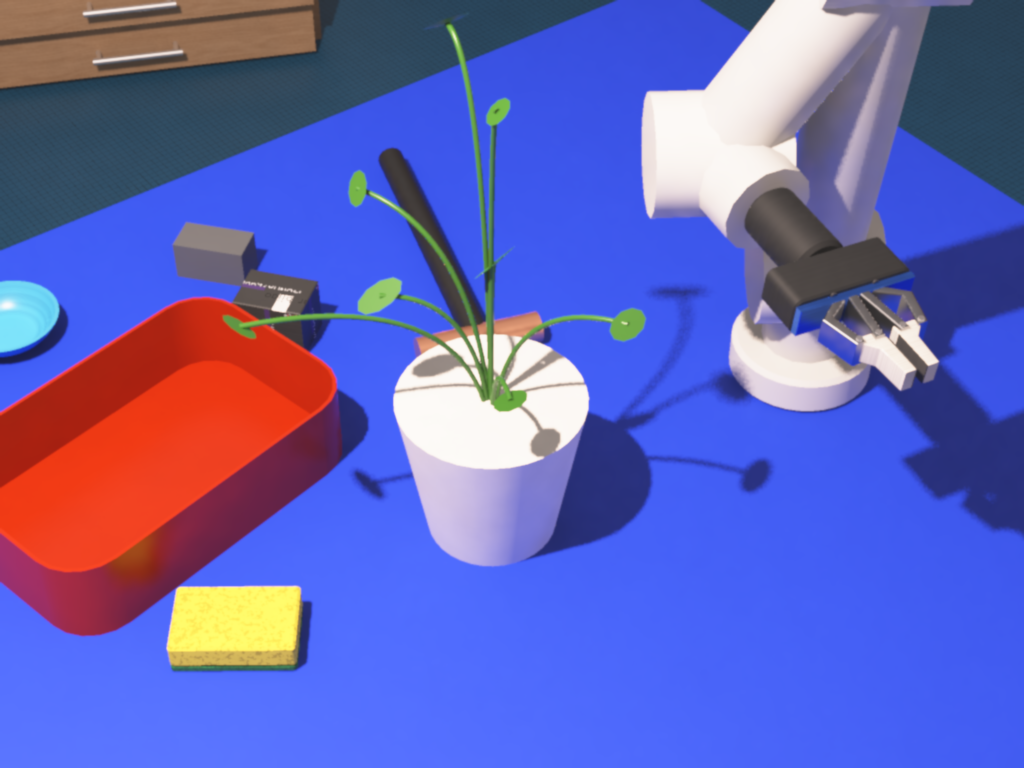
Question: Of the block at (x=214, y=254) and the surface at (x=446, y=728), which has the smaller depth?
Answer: The surface at (x=446, y=728)

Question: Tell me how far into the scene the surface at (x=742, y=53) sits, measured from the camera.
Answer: Roughly 4.1 ft

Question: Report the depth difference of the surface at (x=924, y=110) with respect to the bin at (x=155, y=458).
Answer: Roughly 4.9 ft

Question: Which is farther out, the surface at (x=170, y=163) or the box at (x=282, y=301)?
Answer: The surface at (x=170, y=163)

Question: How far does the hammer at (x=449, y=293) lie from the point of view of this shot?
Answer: Roughly 5.2 ft

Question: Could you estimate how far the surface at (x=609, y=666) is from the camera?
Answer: Roughly 4.3 ft

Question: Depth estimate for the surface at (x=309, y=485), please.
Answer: Roughly 4.7 ft

